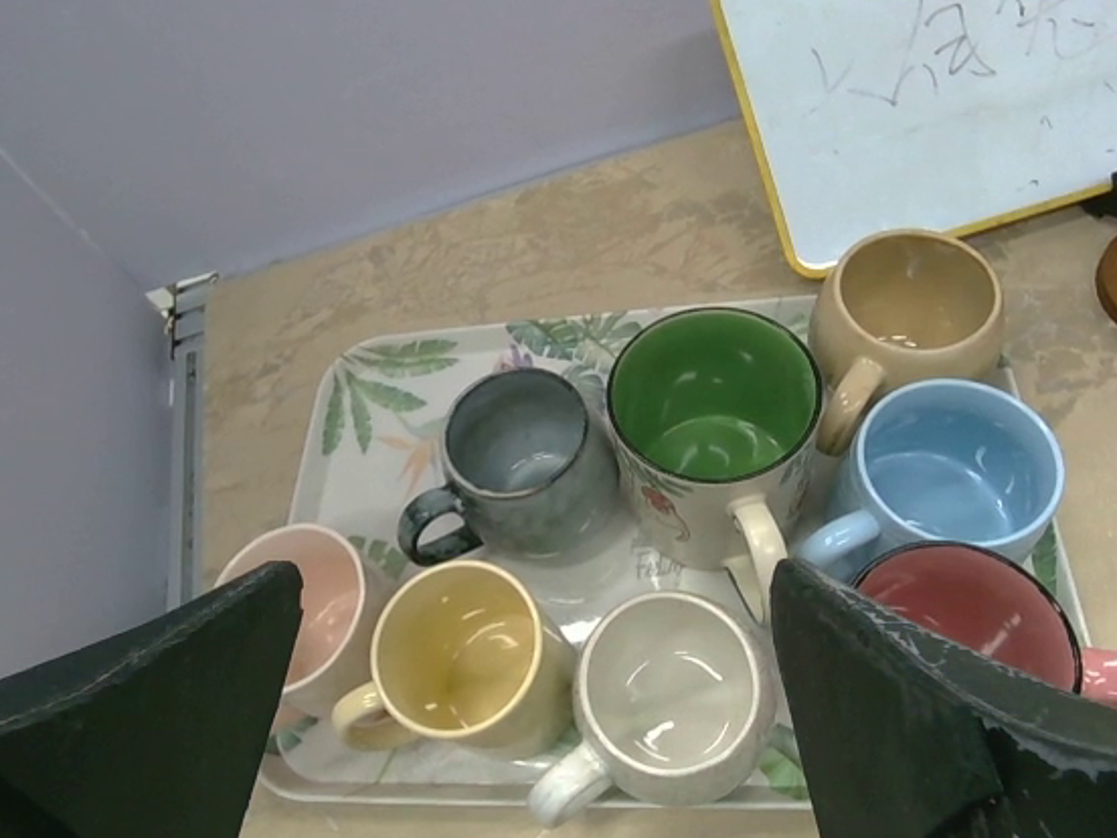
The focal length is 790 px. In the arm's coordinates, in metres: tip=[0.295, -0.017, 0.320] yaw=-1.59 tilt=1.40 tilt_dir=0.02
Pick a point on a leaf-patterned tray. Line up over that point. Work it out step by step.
Leaf-patterned tray: at (385, 397)
Where the gripper would land: (651, 777)
Error right in the image ≈ -0.182 m
Error up in the image ≈ 0.269 m
Image right, in the arm's axes = (cos(yaw), sin(yaw)) = (cos(-1.59), sin(-1.59)) = (-0.019, -1.000)
Image up, in the arm's axes = (-sin(yaw), cos(yaw)) = (1.000, -0.019)
Move = error right · image right + error up · image up = -0.182 · (-0.019, -1.000) + 0.269 · (1.000, -0.019) = (0.272, 0.177) m
New position = tip + move = (0.295, -0.017) + (0.272, 0.177) = (0.567, 0.160) m
Distance to move = √(0.272² + 0.177²) = 0.325 m
Lined up before moving (within 0.02 m)? 0.325 ≥ 0.02, so no
